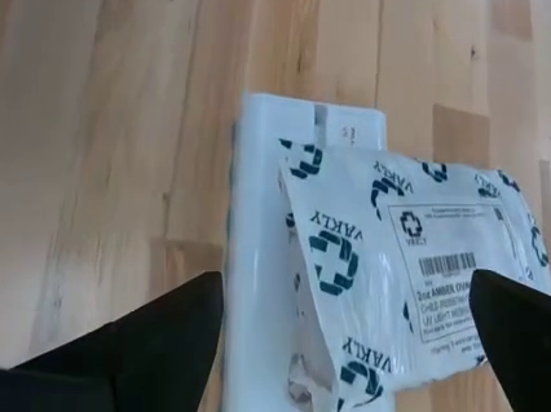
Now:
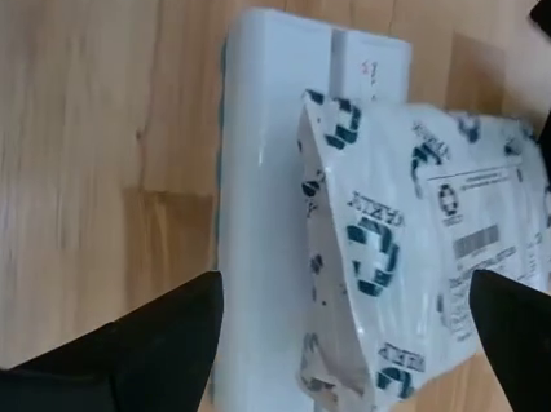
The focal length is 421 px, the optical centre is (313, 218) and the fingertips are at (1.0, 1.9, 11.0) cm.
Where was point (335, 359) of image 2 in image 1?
[311, 362]
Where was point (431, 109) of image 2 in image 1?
[395, 154]
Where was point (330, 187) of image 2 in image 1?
[294, 207]
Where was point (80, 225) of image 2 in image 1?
[114, 270]
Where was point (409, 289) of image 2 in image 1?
[371, 293]
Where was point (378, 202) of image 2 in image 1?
[338, 219]
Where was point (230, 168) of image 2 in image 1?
[235, 215]
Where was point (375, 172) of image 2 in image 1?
[336, 197]
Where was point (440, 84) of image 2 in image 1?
[427, 149]
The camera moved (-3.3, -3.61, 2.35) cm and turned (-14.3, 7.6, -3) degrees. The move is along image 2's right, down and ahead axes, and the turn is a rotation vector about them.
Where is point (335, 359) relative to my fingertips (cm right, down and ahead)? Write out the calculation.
In image 1: (311, 362)
Lens distortion: small
Corrected for the turn = (311, 362) rotated by (14.3, -7.6, 3) degrees = (251, 251)
Shift in y = 251 - 359 = -108 px
Pixels from centre = 251 - 218 = 33 px
Depth = (focal length * move down - pixels from centre * move ahead) / shift = (421 * (-3.61) - 33 * 2.35) / (-108) = (-1519.81 - 77.55) / (-108) = -1597.36 / (-108) = 14.8 cm
Right of the camera = (x - centre x) * depth / focal length = (335 - 313) * 14.8 / 421 = 0.8 cm
Down from the camera = (y - centre y) * depth / focal length = (359 - 218) * 14.8 / 421 = 5.0 cm
Offset = (right, down, depth) - fingertips = (0.8, 5.0, 14.8) - (1.0, 1.9, 11.0) = (-0.2, 3.1, 3.8) cm
Would closing now pinch that exact spot? no
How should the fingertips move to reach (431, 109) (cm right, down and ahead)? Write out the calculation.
In image 1: (395, 154)
Lens distortion: small
Corrected for the turn = (395, 154) rotated by (14.3, -7.6, 3) degrees = (348, 45)
Shift in x = 348 - 431 = -83 px
Pixels from centre = 348 - 313 = 35 px
Depth = (focal length * move right - pixels from centre * move ahead) / shift = (421 * (-3.3) - 35 * 2.35) / (-83) = (-1389.3 - 82.25) / (-83) = -1471.55 / (-83) = 17.7 cm
Right of the camera = (x - centre x) * depth / focal length = (431 - 313) * 17.7 / 421 = 5.0 cm
Down from the camera = (y - centre y) * depth / focal length = (109 - 218) * 17.7 / 421 = -4.6 cm
Offset = (right, down, depth) - fingertips = (5.0, -4.6, 17.7) - (1.0, 1.9, 11.0) = (4.0, -6.5, 6.7) cm
Would closing now pinch that exact spot? no
